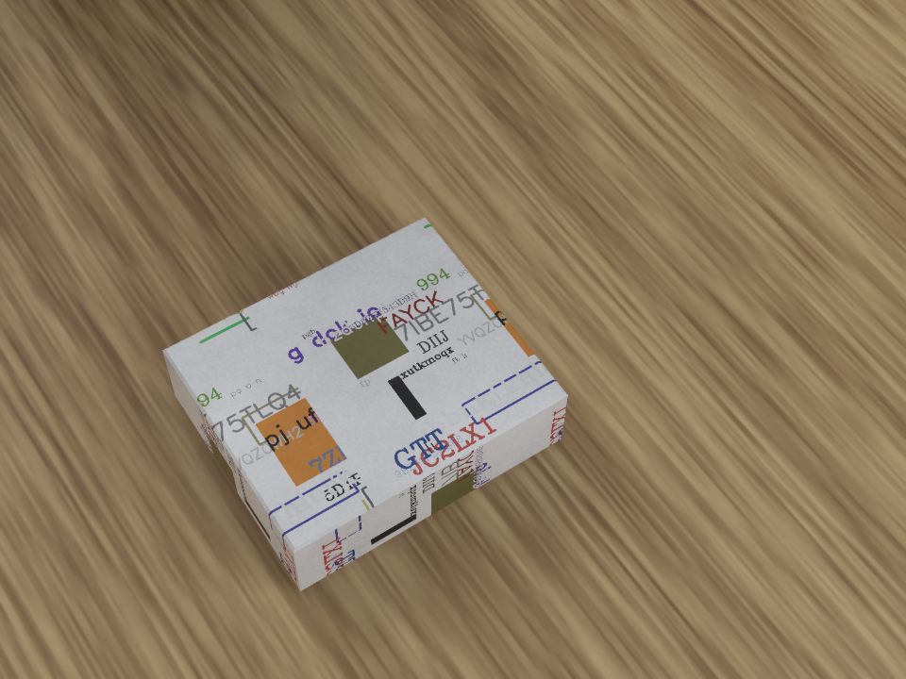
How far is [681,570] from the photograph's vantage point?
402 millimetres

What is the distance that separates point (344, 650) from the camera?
38.8cm

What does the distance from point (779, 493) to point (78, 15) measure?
286 mm

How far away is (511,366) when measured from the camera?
0.405 meters

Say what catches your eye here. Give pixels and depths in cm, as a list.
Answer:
- box (365, 399): 39.9 cm

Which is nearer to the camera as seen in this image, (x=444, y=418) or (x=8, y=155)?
(x=444, y=418)

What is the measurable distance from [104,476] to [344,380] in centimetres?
7.5

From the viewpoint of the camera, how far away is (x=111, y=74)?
49.6cm

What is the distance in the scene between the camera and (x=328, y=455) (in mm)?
390

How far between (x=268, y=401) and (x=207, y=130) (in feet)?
0.407

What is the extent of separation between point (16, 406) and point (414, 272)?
12.1 cm

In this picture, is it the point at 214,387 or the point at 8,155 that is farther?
the point at 8,155

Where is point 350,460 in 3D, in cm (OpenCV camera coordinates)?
(-2.7, 3.2, 38.9)

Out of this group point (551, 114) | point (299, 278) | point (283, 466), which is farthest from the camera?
point (551, 114)

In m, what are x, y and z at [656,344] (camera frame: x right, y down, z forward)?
(0.061, 0.002, 0.441)

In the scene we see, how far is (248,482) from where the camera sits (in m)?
0.386

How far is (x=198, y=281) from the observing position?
0.451 m

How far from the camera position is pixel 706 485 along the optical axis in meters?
0.416
